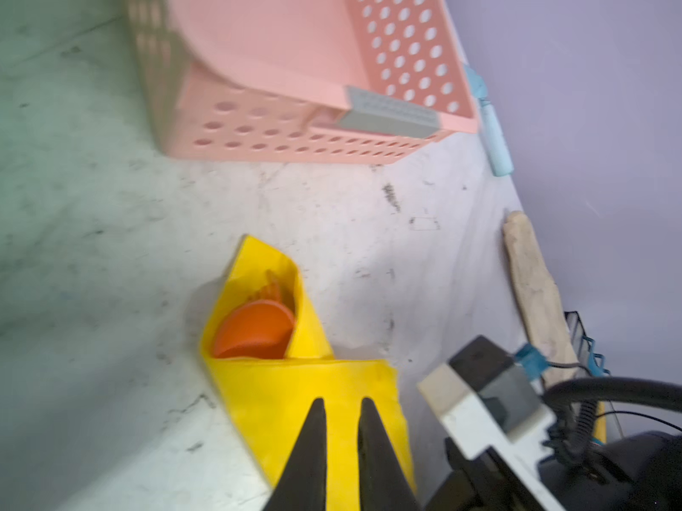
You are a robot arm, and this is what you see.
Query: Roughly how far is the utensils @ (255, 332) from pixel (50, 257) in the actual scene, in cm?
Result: 8.6
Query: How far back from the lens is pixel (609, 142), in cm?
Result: 44.8
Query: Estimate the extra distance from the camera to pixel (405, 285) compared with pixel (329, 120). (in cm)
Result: 11.3
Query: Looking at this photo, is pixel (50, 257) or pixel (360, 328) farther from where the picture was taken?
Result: pixel (360, 328)
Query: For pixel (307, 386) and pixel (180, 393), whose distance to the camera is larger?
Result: pixel (307, 386)
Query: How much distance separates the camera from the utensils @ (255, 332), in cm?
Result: 14.4
